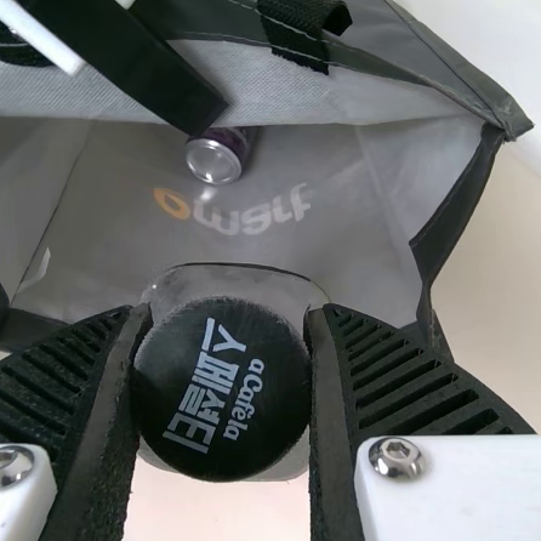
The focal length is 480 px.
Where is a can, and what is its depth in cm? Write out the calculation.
Position in the image: (214, 157)
Endpoints: (186, 156), (246, 156)
Size in pixels = 246 - 186 = 60 px
Actual size: about 5.5 cm
Depth = focal length * actual size / size in pixels = 480 * 5.5 / 60 = 44.0 cm
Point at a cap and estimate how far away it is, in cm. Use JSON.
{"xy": [221, 387], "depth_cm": 9.5}
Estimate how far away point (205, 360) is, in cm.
9.5
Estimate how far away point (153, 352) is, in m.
0.096
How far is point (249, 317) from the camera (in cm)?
9.6
